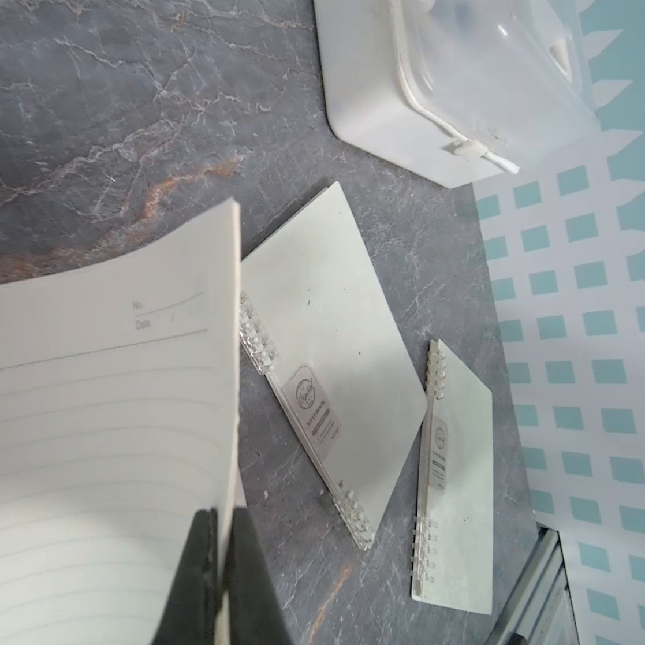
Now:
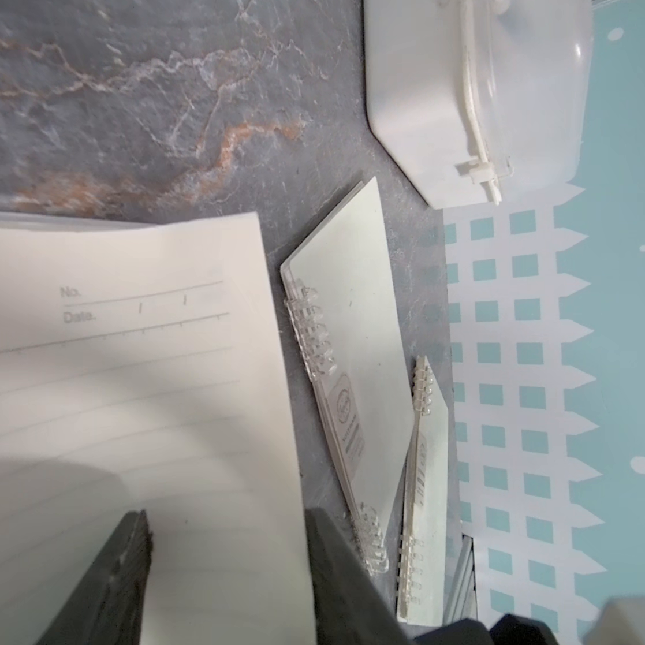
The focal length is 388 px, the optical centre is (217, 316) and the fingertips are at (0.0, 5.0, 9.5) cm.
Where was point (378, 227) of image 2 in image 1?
[345, 226]
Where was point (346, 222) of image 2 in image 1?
[297, 230]
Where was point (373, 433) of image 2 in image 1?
[354, 417]
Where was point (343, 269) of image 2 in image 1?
[296, 273]
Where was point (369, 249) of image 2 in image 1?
[334, 249]
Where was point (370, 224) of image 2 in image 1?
[333, 225]
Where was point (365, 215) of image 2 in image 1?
[325, 218]
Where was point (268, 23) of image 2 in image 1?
[191, 89]
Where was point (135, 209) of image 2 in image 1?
[66, 266]
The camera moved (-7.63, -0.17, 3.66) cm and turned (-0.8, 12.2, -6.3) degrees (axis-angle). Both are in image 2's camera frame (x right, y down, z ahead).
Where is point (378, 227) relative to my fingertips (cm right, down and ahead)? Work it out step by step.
In image 1: (345, 226)
Lens distortion: small
Corrected for the turn = (345, 226) rotated by (0.8, -12.2, 6.3) degrees = (267, 234)
Disparity in x = 267 - 378 = -111 px
Pixels from centre = 267 - 217 = 50 px
Depth = (focal length * move right - pixels from centre * move ahead) / disparity = (388 * (-7.63) - 50 * 3.66) / (-111) = (-2960.44 - 183) / (-111) = -3143.44 / (-111) = 28.3 cm
Right of the camera ~ 11.7 cm
Down from the camera ~ -6.1 cm
Offset = (right, down, depth) - fingertips = (11.7, -6.1, 28.3) - (0.0, 5.0, 9.5) = (11.7, -11.1, 18.8) cm
Between the fingers? no
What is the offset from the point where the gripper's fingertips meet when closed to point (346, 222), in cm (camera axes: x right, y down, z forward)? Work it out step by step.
In image 1: (297, 230)
Lens distortion: small
Corrected for the turn = (297, 230) rotated by (0.8, -12.2, 6.3) degrees = (223, 231)
Disparity in x = 223 - 346 = -123 px
Pixels from centre = 223 - 217 = 6 px
Depth = (focal length * move right - pixels from centre * move ahead) / disparity = (388 * (-7.63) - 6 * 3.66) / (-123) = (-2960.44 - 21.96) / (-123) = -2982.4 / (-123) = 24.2 cm
Right of the camera ~ 8.0 cm
Down from the camera ~ -5.5 cm
Offset = (right, down, depth) - fingertips = (8.0, -5.5, 24.2) - (0.0, 5.0, 9.5) = (8.0, -10.5, 14.7) cm
Between the fingers? no
